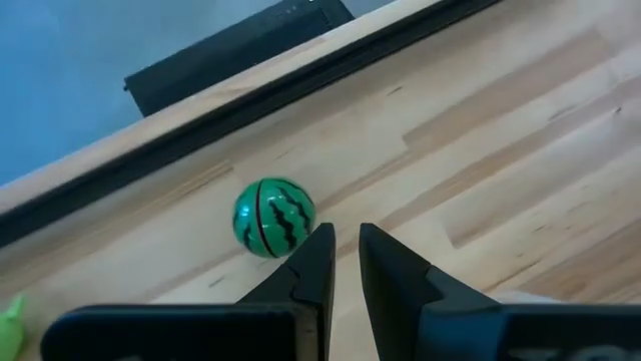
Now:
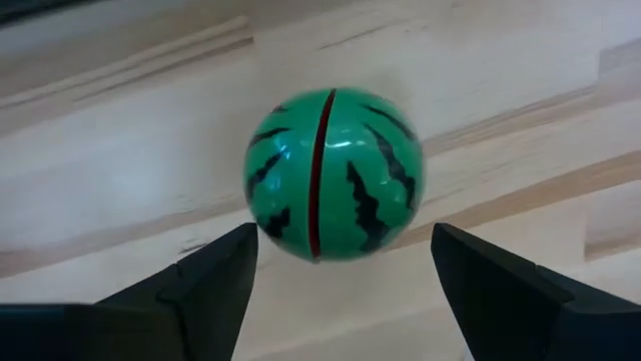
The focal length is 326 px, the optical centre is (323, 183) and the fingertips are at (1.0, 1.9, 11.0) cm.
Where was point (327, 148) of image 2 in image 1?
[260, 203]
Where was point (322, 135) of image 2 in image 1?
[258, 198]
